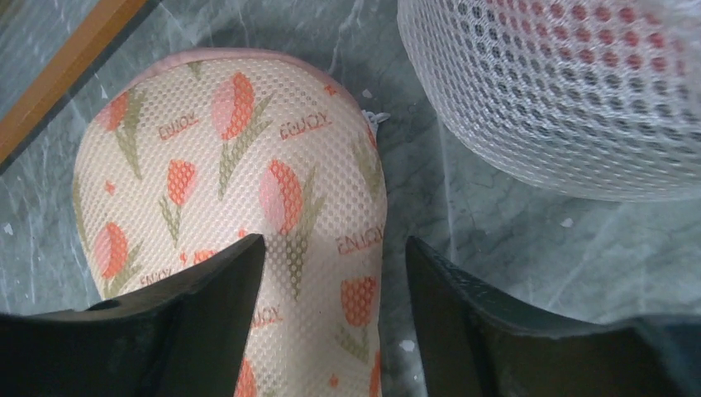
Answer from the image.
Measured from the camera, pixel (229, 356) is 10.8 cm away.
The distance between the camera and pixel (179, 241) comes out to 16.5 cm.
Looking at pixel (420, 336) and pixel (402, 308), the camera sits closer to pixel (420, 336).
The depth at pixel (628, 156) is 8.5 cm.
